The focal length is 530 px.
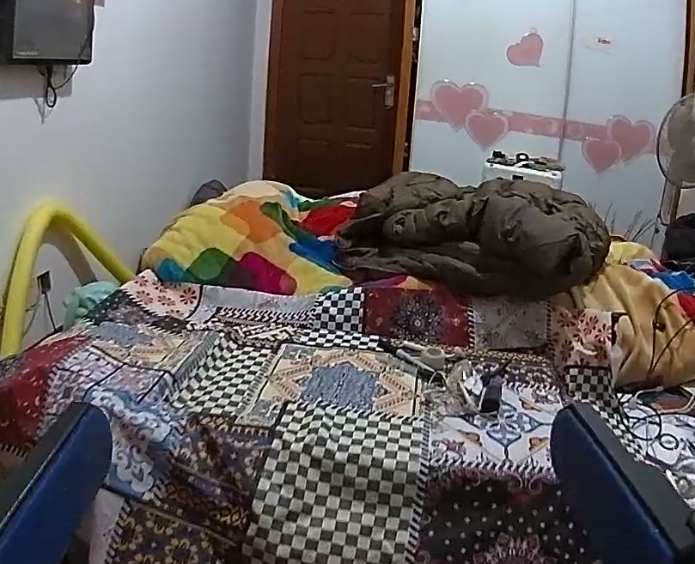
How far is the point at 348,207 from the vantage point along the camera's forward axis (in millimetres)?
1425

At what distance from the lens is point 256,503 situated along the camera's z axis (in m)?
0.572

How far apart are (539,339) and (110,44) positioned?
171.5cm

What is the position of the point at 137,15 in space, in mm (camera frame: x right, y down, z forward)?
(-826, -1048, 1777)

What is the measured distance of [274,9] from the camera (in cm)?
301.7

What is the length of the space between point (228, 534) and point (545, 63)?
2.526 meters

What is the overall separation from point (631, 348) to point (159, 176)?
1.992 metres

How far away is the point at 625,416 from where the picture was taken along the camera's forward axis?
82.9 cm

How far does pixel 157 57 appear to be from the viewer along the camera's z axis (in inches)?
78.77

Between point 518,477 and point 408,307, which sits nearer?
point 518,477

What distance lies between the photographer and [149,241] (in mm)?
2197

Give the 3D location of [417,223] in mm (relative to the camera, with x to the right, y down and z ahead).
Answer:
(141, -118, 1060)

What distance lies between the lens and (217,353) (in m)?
0.822

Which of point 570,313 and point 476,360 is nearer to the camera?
point 476,360

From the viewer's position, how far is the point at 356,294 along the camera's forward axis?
3.365 feet

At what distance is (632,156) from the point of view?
2425mm

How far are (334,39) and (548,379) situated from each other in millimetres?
2808

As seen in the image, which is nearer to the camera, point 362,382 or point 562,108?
point 362,382

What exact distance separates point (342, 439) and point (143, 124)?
70.86 inches

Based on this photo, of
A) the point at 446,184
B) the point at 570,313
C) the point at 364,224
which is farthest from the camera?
the point at 446,184

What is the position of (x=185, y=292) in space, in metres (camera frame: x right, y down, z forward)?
(-0.350, 0.024, 1.111)

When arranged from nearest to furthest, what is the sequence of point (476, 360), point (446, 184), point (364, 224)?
point (476, 360) → point (364, 224) → point (446, 184)

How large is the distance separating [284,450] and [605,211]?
2465 millimetres
